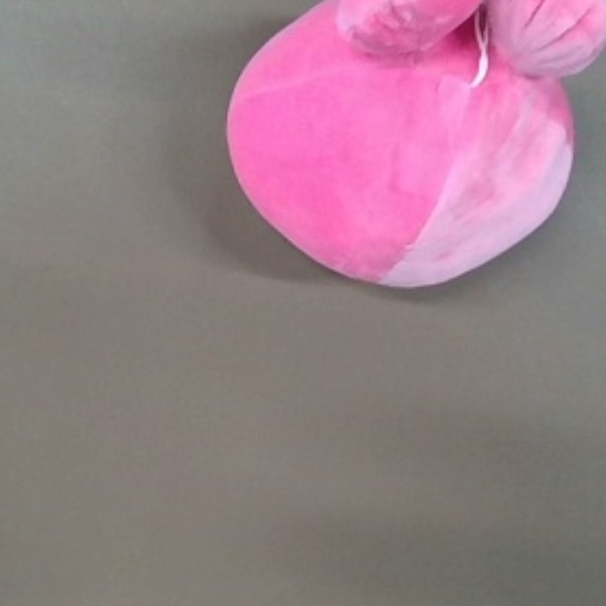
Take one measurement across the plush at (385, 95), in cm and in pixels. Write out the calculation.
Physical span ≈ 16.8 cm
Endpoints: (255, 57), (572, 150)
Span in pixels = √((572 - 255)² + (150 - 57)²) = 330 px
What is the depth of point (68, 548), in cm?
59.4
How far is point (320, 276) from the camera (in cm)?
54.8
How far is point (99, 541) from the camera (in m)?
0.593
